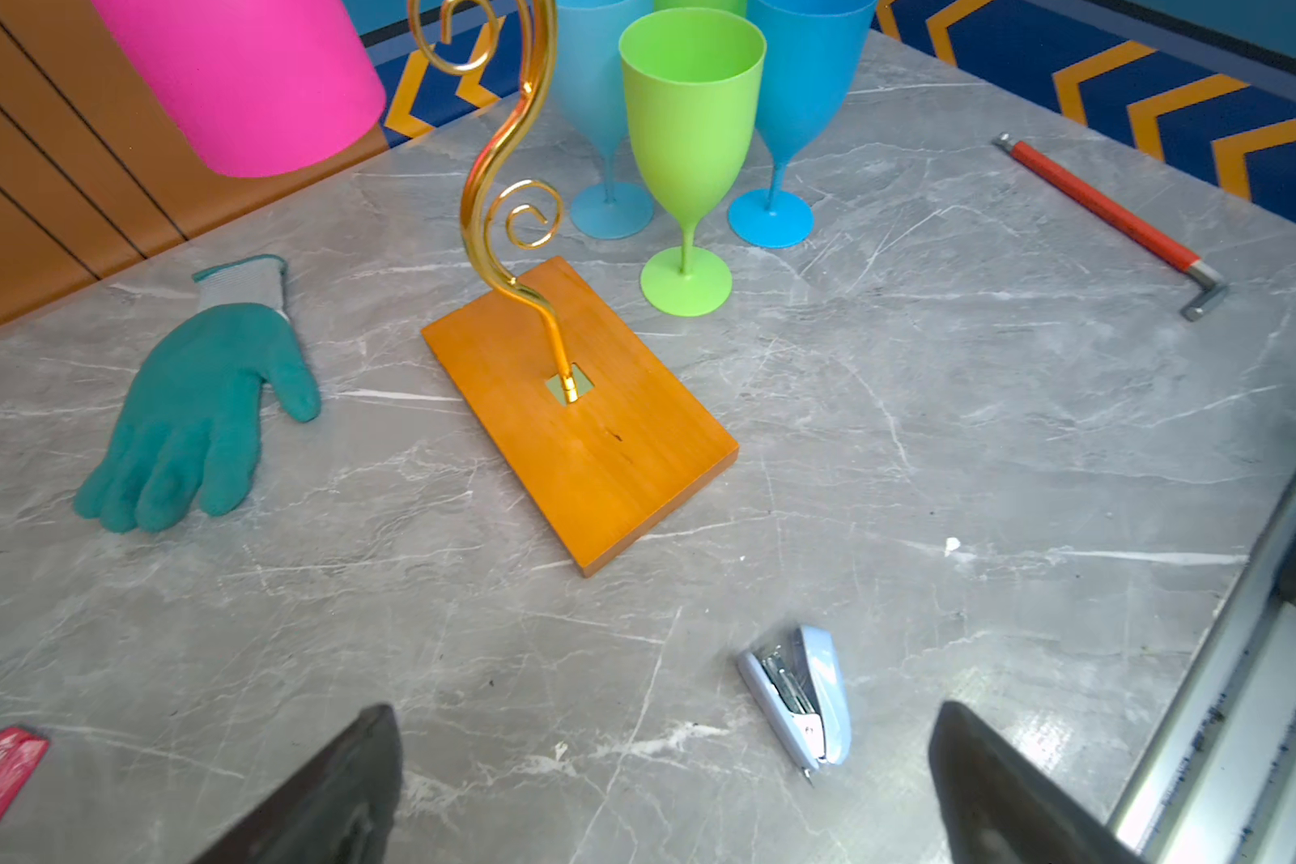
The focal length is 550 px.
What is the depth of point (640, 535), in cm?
32.9
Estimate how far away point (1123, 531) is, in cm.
33.4
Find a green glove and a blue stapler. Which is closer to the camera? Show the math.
Green glove: pixel (187, 427), depth ≈ 35.6 cm
Blue stapler: pixel (792, 670), depth ≈ 27.7 cm
Compare the depths: 27.7 < 35.6
Answer: blue stapler
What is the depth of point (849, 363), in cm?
40.2
